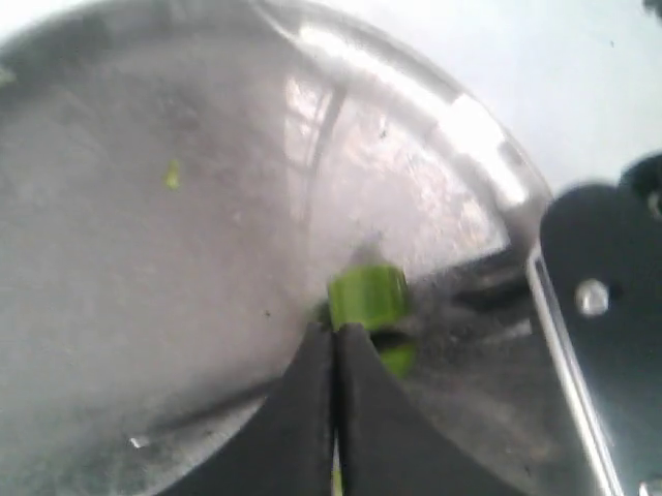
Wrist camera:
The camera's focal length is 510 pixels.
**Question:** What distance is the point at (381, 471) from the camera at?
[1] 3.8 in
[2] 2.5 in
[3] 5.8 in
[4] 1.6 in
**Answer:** 2

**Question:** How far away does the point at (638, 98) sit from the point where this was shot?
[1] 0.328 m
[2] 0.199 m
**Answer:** 1

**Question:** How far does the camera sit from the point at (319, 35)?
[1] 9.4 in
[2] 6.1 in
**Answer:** 1

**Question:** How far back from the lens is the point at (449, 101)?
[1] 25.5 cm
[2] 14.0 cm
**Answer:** 1

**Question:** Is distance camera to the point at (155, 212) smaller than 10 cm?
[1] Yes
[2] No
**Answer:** 2

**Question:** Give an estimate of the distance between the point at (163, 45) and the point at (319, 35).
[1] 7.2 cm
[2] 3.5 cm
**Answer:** 1

